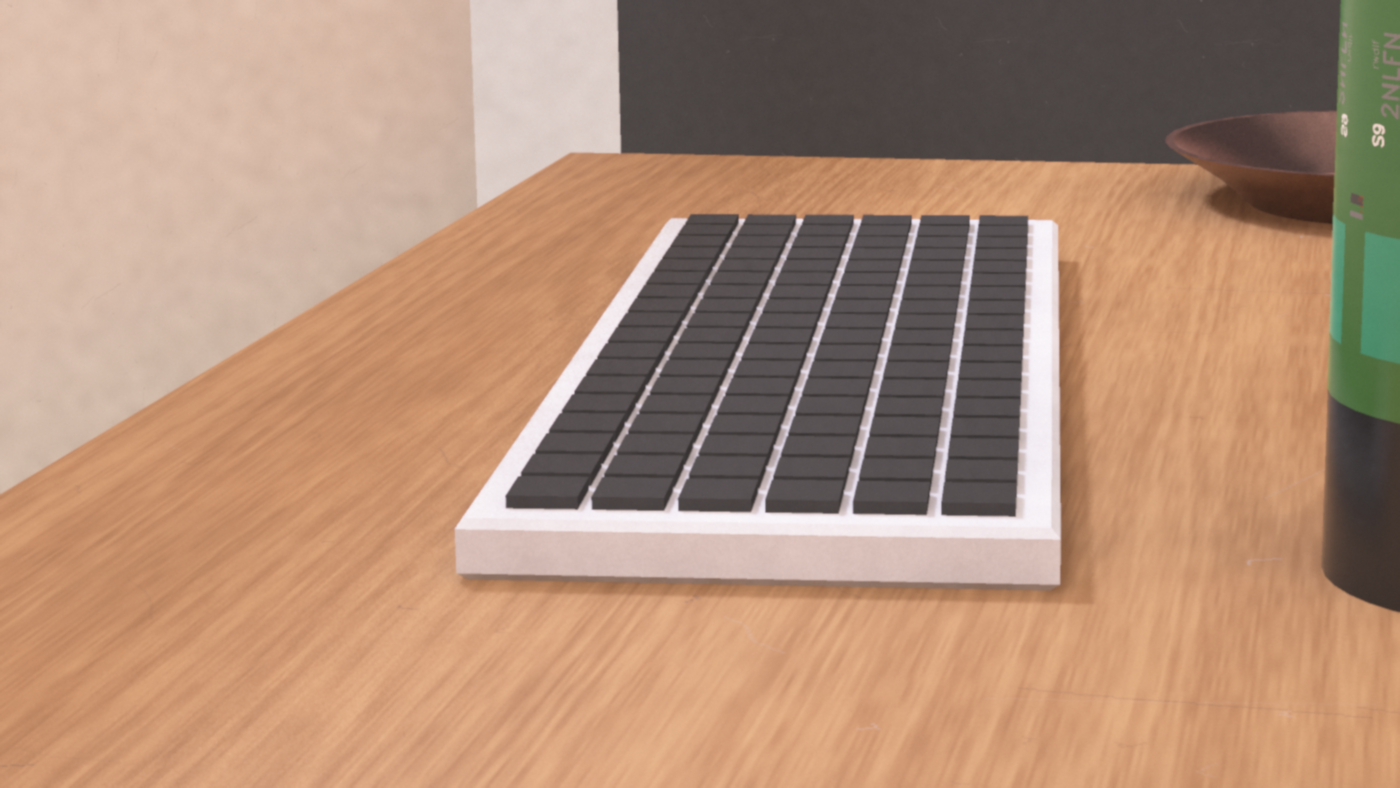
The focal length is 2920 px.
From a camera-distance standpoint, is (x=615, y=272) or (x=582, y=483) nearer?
(x=582, y=483)

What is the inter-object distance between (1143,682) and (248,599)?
19.2cm

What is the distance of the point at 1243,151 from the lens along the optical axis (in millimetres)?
1093

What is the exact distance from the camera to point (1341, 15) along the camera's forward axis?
0.603 meters

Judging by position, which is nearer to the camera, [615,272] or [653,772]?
[653,772]

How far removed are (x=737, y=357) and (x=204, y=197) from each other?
243 mm

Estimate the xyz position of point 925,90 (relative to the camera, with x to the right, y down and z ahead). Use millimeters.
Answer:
(100, -134, 1289)

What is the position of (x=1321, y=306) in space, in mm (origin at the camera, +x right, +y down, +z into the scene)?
(189, -27, 889)

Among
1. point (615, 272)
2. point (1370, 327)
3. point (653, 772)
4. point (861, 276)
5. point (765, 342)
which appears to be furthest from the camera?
point (615, 272)

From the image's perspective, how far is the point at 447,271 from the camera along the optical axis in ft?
3.164

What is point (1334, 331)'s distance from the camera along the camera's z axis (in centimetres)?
61.3

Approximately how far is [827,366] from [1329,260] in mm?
272

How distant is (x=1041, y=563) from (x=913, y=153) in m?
0.694

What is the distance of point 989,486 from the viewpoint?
638 millimetres

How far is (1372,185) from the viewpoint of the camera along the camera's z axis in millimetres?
591

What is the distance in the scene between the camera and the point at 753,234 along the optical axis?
0.928 meters

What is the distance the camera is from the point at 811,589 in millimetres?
624
